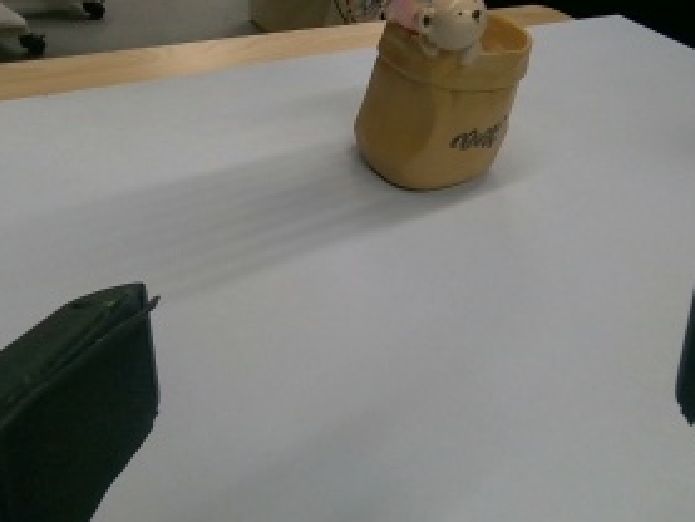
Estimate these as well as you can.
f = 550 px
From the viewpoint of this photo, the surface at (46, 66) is 0.39 m away.
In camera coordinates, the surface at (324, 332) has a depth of 0.22 m.
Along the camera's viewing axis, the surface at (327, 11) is 1.68 m out.
